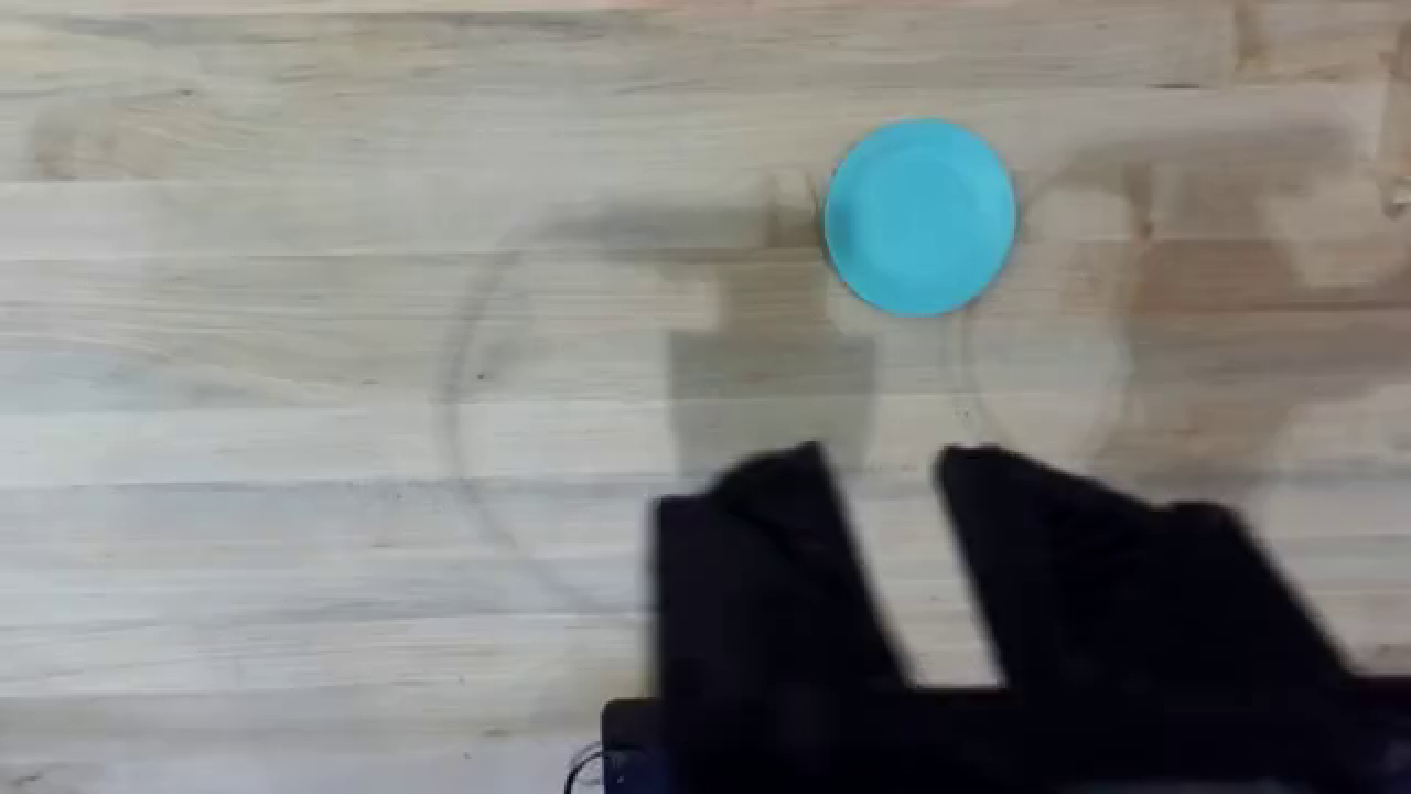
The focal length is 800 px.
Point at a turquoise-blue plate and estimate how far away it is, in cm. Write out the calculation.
Location: (918, 208)
Endpoints: (919, 120), (919, 314)
Apparent span = 314 − 120 = 194 px
True span ≈ 11.4 cm
Distance from the camera = focal length × true span ÷ apparent span = 800 × 11.4 ÷ 194 = 47.0 cm
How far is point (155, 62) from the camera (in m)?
0.47
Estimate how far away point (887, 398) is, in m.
0.50
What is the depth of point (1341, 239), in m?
0.50
